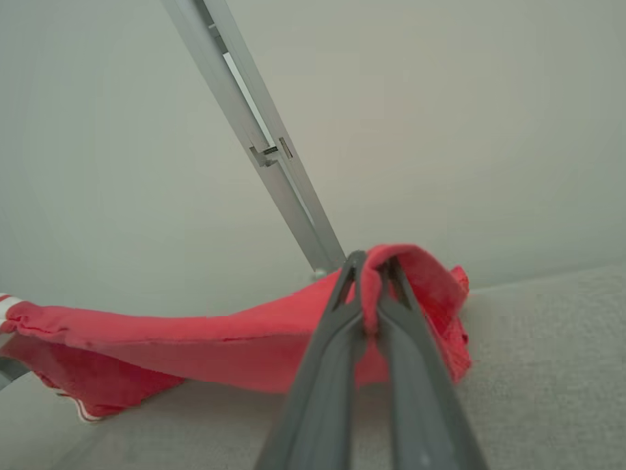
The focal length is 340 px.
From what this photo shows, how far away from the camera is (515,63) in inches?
15.81

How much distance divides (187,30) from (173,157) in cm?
21.0

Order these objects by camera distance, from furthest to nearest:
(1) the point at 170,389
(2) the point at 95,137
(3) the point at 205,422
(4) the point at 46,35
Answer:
(2) the point at 95,137 → (4) the point at 46,35 → (1) the point at 170,389 → (3) the point at 205,422

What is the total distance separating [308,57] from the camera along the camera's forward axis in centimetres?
47.2

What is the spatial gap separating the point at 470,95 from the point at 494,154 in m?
0.10

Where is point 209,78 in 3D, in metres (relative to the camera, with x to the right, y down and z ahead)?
(-0.156, -0.238, 0.531)

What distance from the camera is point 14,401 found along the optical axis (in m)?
0.54

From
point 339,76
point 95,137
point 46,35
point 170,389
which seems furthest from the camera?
point 95,137

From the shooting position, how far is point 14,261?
0.91m

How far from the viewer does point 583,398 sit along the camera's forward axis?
195 mm

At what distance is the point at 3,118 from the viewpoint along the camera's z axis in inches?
26.45

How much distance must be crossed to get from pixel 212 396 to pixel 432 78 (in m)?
0.46

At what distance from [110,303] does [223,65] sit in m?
0.69

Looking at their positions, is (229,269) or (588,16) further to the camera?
(229,269)

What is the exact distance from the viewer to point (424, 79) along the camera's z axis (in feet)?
1.45

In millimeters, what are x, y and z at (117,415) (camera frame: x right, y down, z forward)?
(-206, 192, 381)

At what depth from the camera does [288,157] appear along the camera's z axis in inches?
22.24

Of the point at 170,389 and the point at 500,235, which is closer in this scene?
the point at 170,389

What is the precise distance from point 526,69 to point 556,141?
4.45 inches

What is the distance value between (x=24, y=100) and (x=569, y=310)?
2.858ft

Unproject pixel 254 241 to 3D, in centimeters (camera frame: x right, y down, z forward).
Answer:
(-11.2, 1.3, 68.1)

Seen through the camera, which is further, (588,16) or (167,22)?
(167,22)

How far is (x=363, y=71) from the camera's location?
18.15 inches
